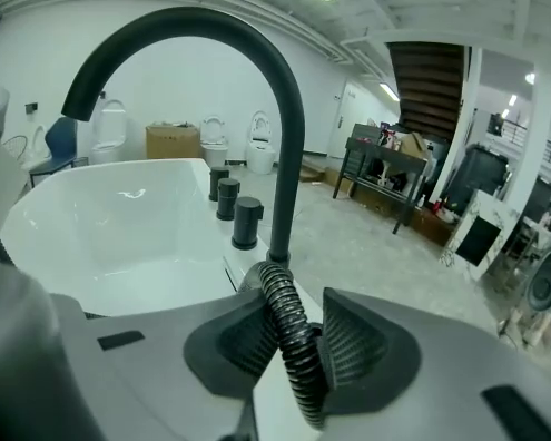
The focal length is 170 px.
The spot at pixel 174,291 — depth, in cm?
65.2
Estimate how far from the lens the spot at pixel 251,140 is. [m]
2.678
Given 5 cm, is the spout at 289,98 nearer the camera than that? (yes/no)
no
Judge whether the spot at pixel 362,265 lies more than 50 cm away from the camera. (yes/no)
yes
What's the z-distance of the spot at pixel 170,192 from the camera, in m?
0.747
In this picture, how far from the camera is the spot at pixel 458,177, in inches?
52.1
